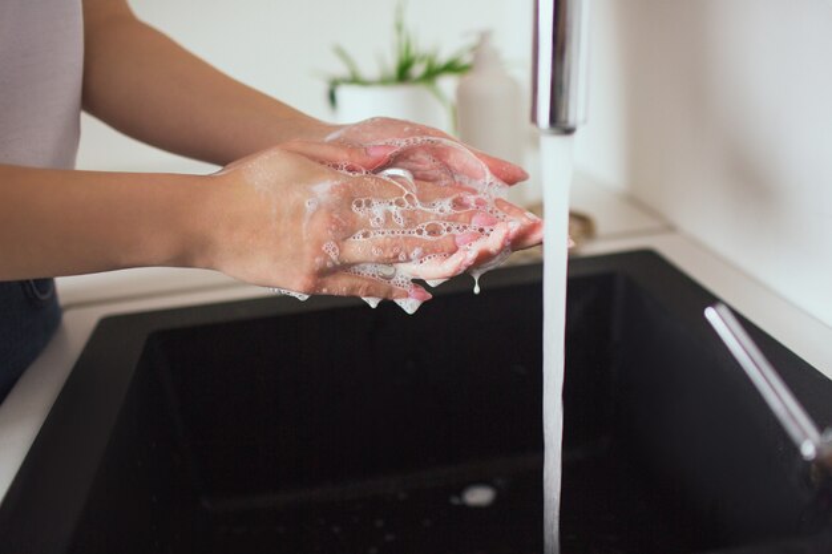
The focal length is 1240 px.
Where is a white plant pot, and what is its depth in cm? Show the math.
Pixel: (391, 104)
Endpoints: (335, 97), (447, 109)
Size in pixels = √((447 − 335)² + (109 − 97)²) = 113 px
Actual size ≈ 11.8 cm
Distance from the camera = focal length × actual size / size in pixels = 1240 × 11.8 / 113 = 129.5 cm
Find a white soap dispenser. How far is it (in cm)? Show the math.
Pixel: (489, 105)
Endpoints: (480, 33), (499, 157)
Size in pixels = √((499 − 480)² + (157 − 33)²) = 125 px
Actual size ≈ 12.5 cm
Distance from the camera = focal length × actual size / size in pixels = 1240 × 12.5 / 125 = 124.0 cm
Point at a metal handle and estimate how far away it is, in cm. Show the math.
Pixel: (768, 384)
Endpoints: (711, 306), (823, 457)
Size in pixels = √((823 − 711)² + (457 − 306)²) = 188 px
Actual size ≈ 11.3 cm
Distance from the camera = focal length × actual size / size in pixels = 1240 × 11.3 / 188 = 74.5 cm
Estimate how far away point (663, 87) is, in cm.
116.7
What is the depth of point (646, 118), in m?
1.221
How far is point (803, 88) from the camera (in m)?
0.933
